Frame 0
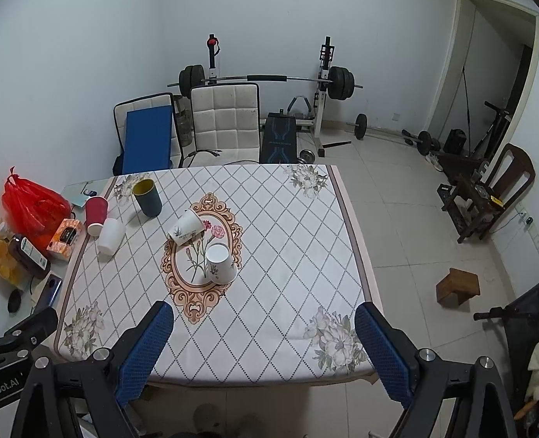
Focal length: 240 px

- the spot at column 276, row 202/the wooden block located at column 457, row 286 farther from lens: the wooden block located at column 457, row 286
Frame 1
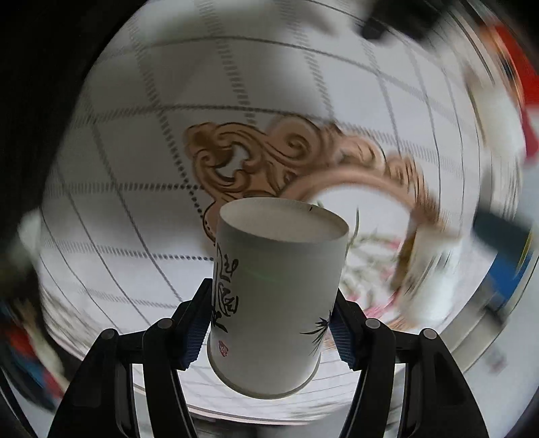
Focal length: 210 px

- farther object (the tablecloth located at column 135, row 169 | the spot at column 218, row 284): the tablecloth located at column 135, row 169
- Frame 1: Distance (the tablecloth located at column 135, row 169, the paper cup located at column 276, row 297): 0.140 m
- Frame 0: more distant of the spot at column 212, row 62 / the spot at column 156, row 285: the spot at column 212, row 62
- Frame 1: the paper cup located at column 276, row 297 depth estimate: 0.070 m
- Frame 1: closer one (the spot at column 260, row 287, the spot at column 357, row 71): the spot at column 260, row 287
